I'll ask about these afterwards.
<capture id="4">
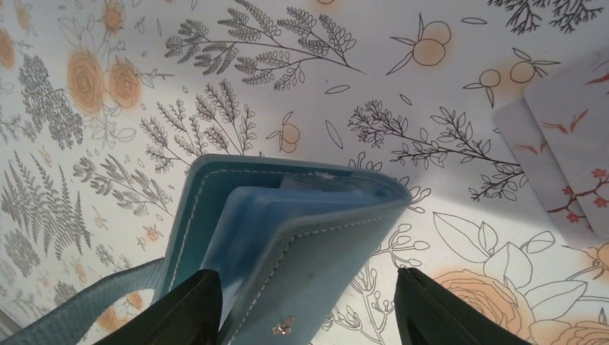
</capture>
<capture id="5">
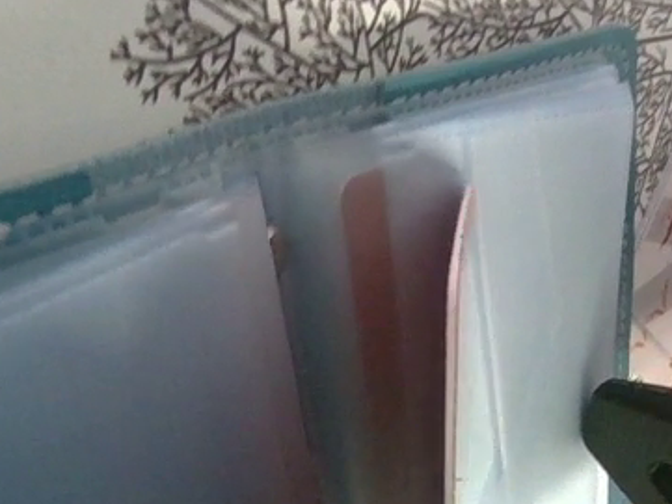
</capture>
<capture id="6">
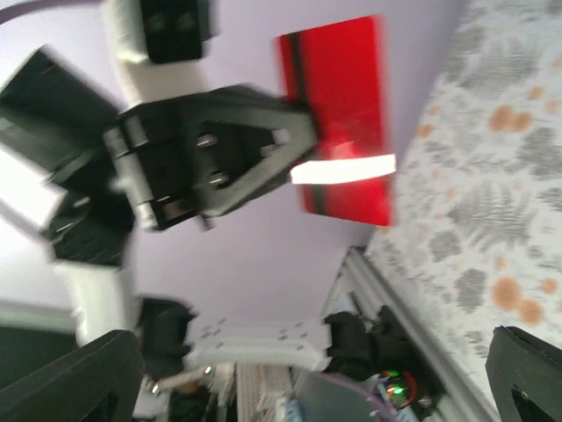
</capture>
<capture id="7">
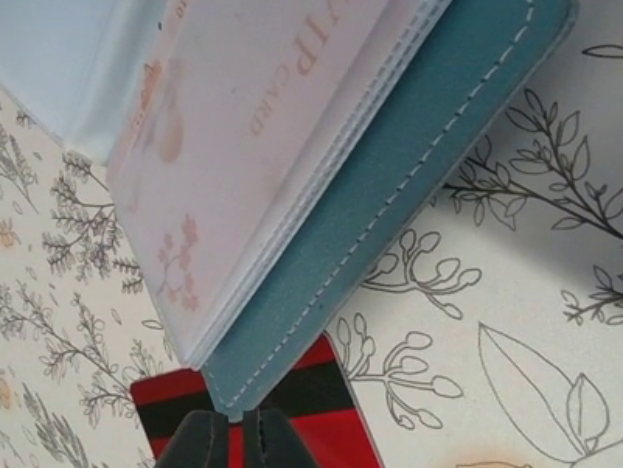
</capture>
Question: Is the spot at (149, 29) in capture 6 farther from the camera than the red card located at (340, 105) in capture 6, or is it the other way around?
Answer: The spot at (149, 29) in capture 6.

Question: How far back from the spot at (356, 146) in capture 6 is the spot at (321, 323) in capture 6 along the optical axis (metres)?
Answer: Estimated 0.393 metres.

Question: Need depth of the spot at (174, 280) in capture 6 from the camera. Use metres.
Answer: Around 0.819 metres.

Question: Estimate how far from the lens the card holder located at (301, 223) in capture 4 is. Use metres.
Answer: It's roughly 0.077 metres from the lens.

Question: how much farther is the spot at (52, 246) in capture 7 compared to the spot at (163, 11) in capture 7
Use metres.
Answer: Roughly 0.073 metres.

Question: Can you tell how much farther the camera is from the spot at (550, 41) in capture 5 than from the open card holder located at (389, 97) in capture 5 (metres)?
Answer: Around 0.022 metres deeper.

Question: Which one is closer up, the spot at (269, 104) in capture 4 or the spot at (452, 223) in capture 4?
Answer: The spot at (452, 223) in capture 4, it seems.

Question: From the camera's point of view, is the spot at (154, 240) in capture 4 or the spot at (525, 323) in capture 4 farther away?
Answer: The more distant is the spot at (154, 240) in capture 4.

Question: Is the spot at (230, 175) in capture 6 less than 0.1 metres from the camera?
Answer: no

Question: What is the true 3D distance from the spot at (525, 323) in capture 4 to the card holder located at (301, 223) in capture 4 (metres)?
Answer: About 0.102 metres, straight-line.

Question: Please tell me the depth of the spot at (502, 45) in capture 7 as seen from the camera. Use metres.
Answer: Roughly 0.087 metres from the viewpoint.

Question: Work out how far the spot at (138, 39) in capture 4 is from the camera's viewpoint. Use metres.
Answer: Roughly 0.174 metres from the viewpoint.

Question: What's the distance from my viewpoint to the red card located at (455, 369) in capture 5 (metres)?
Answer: Depth: 0.113 metres.

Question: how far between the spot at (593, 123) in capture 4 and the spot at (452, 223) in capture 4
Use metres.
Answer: About 0.053 metres, straight-line.

